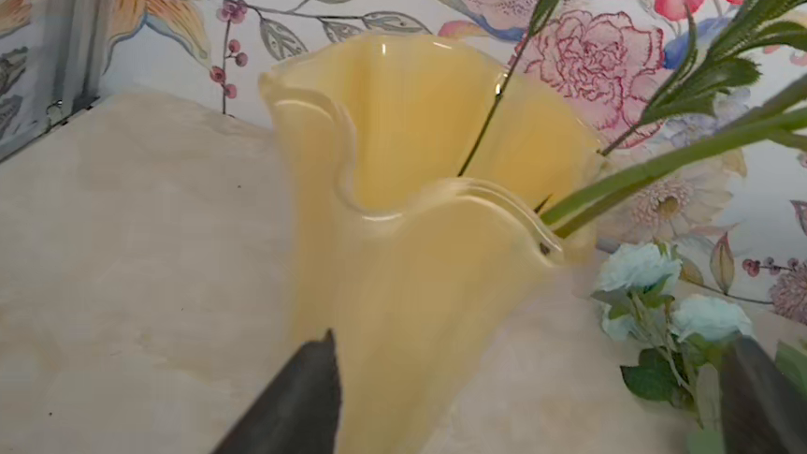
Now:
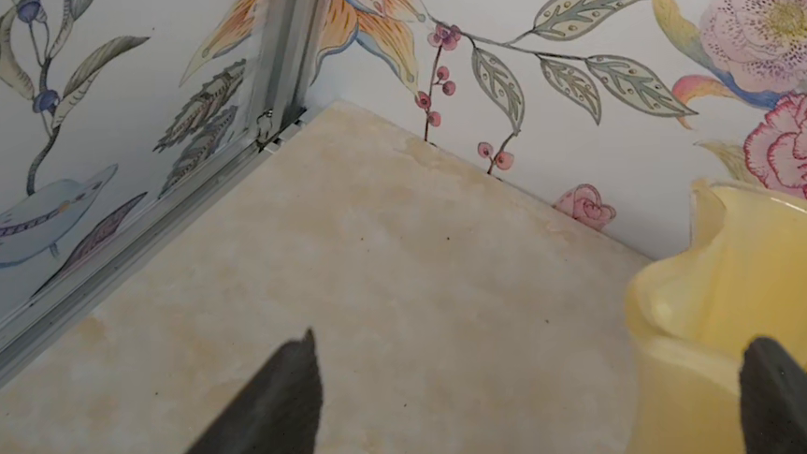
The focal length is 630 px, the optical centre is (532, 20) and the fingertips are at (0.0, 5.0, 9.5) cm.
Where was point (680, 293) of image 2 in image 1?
[312, 77]
